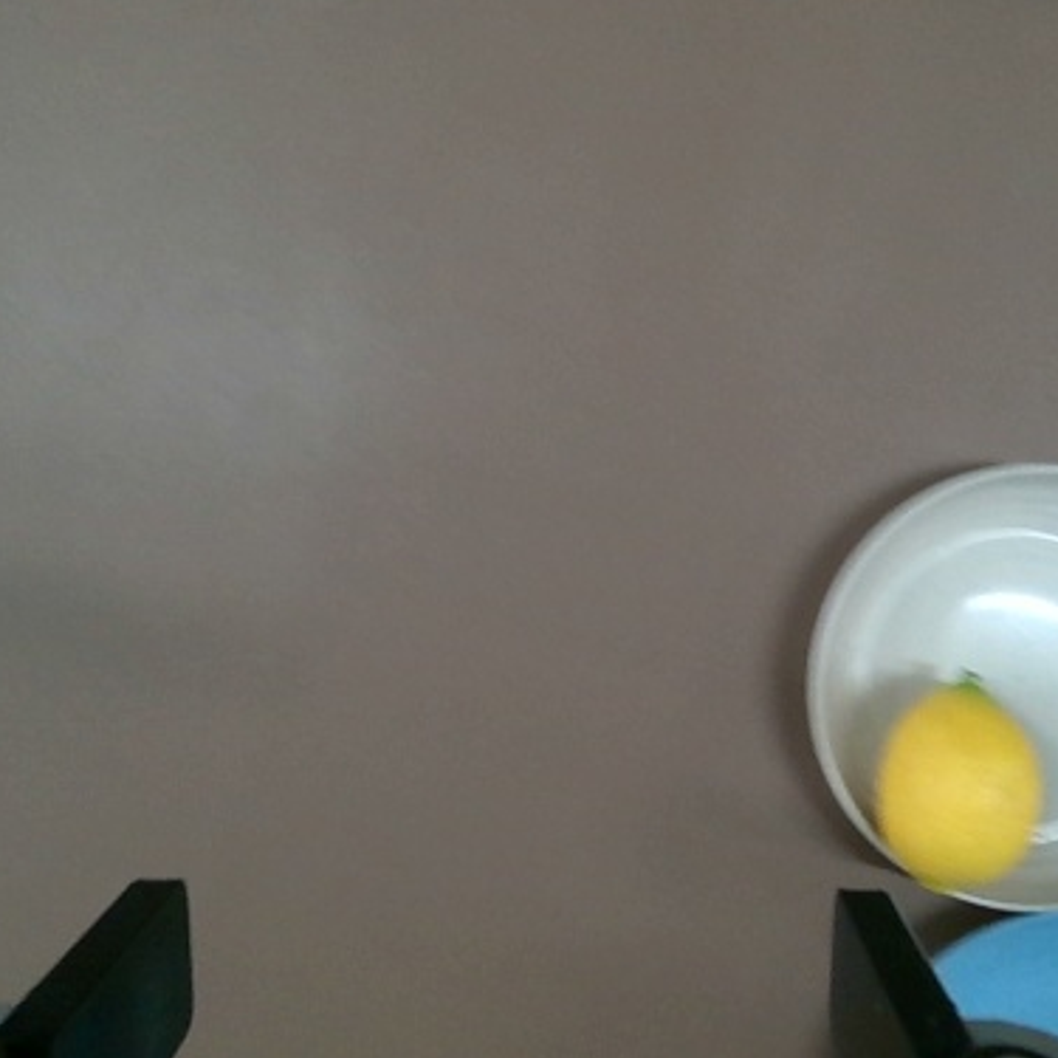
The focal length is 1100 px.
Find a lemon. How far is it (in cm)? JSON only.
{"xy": [957, 782], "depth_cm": 44.8}
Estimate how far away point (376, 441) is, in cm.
50.5
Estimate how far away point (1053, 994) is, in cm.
49.9
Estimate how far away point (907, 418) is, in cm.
50.4
